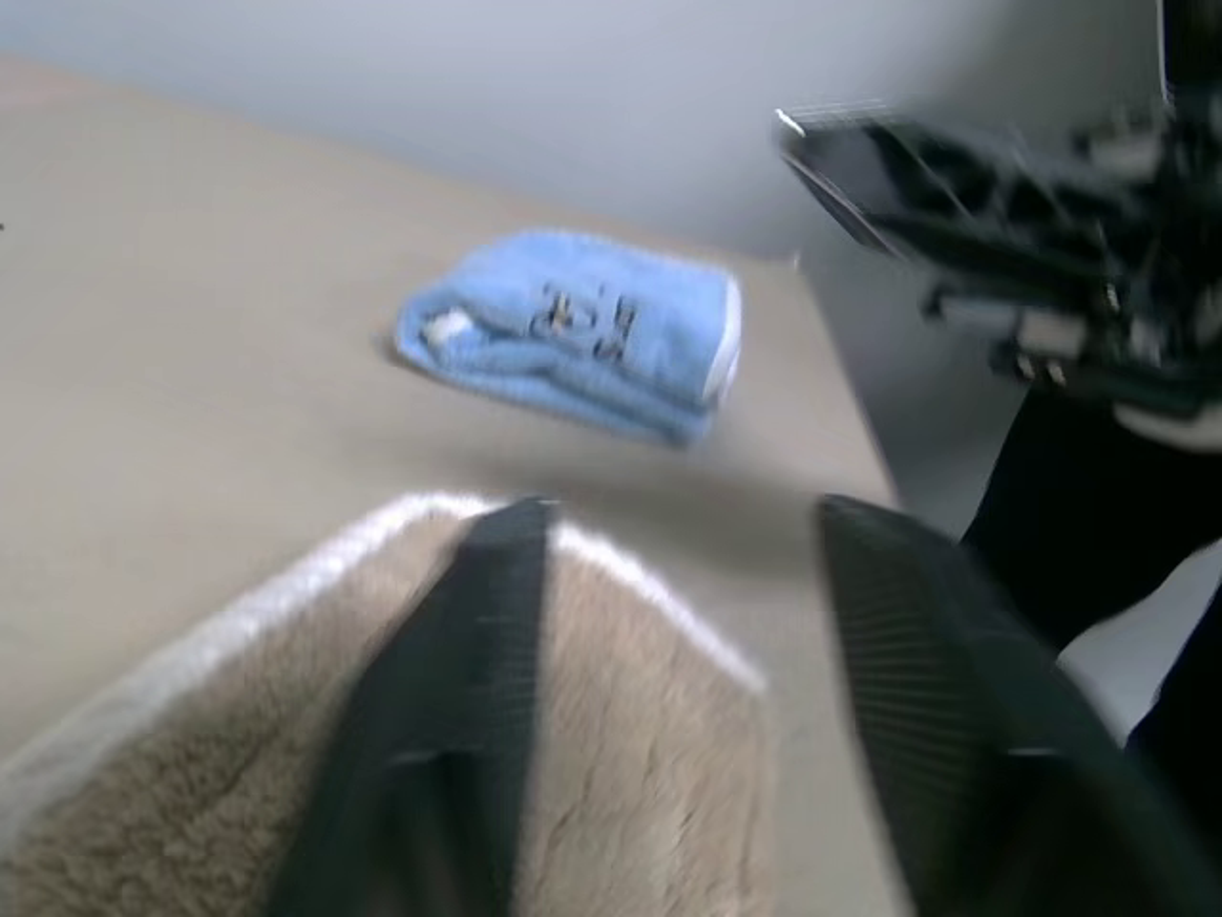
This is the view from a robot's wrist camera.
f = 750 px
Judging by the image, how wide do you think the small blue cloth is?
A. 14.3 cm
B. 4.1 cm
C. 9.5 cm
D. 6.3 cm
A. 14.3 cm
